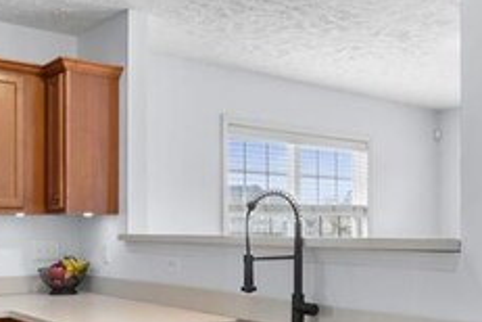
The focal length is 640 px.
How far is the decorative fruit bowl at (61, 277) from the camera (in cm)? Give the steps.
Endpoints: (38, 273), (89, 273)
True size: about 29.4 cm
Size in the image = 89 - 38 = 51 px
Distance from the camera = focal length * true size / size in the image = 640 * 29.4 / 51 = 368.9 cm
